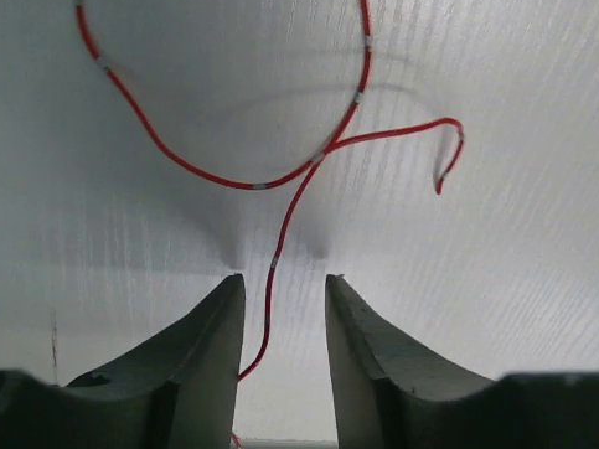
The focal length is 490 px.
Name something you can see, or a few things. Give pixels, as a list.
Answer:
- red cable (259, 185)

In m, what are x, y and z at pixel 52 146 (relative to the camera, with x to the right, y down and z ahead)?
(-0.067, -0.021, 0.126)

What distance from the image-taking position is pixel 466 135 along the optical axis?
139 mm

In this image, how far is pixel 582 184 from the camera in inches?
6.00

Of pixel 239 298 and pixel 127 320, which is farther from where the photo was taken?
pixel 127 320

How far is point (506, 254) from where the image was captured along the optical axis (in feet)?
0.54

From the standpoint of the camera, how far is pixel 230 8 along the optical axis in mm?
114

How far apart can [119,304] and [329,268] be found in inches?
2.80

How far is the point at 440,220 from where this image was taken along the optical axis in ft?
0.51

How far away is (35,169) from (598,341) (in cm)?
21.2

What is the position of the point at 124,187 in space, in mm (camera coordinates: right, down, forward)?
(-51, -10, 135)

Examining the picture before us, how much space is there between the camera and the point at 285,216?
0.15m

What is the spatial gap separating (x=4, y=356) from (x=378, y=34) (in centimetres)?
16.4

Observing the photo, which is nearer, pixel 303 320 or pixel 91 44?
pixel 91 44

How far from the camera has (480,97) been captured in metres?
0.13

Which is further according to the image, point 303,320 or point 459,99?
point 303,320

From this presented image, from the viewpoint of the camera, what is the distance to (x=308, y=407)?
0.652ft

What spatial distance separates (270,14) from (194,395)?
88mm
